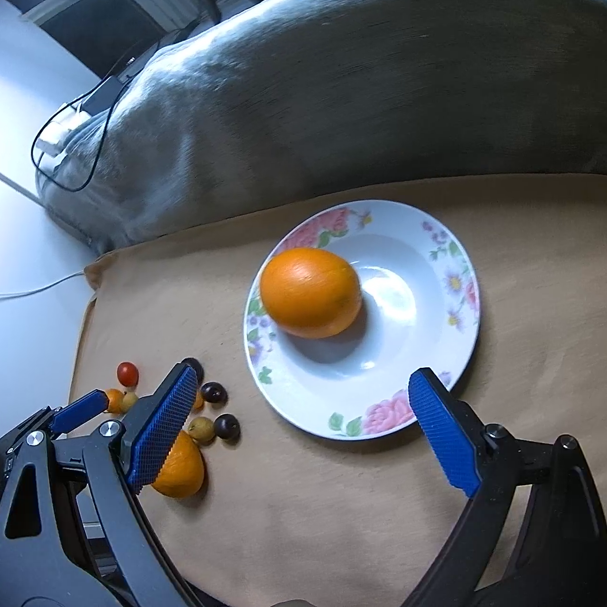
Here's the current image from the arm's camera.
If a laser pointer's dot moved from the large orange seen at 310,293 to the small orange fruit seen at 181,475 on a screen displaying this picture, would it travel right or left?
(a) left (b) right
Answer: a
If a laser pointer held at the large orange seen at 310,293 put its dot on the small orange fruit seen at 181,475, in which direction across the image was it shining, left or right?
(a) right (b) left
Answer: b
